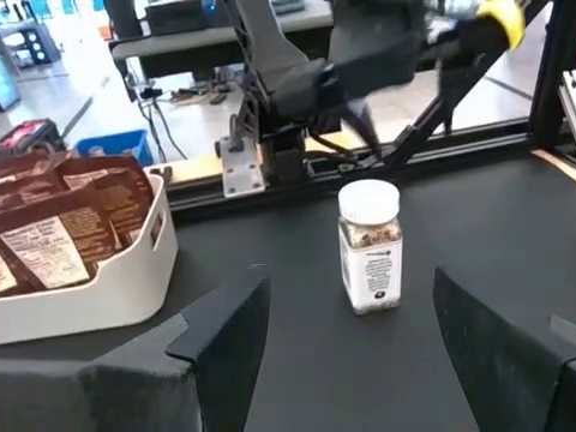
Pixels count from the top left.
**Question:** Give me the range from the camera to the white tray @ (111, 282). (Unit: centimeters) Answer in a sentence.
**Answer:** Along the camera's viewing axis, the white tray @ (111, 282) is 32.1 cm out.

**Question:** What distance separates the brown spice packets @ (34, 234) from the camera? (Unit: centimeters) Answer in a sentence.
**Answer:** The range from the camera to the brown spice packets @ (34, 234) is 31.3 cm.

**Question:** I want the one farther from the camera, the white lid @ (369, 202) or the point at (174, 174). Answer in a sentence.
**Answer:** Between the white lid @ (369, 202) and the point at (174, 174), the one lying at greater depth is the point at (174, 174).

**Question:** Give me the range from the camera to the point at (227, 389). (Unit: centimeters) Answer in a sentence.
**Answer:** The distance between the camera and the point at (227, 389) comes out to 7.3 cm.

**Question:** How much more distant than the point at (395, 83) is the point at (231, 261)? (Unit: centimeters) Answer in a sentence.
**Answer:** Relative to the point at (395, 83), the point at (231, 261) is further back by 15.6 cm.

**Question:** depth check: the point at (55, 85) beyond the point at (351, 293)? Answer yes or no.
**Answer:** yes

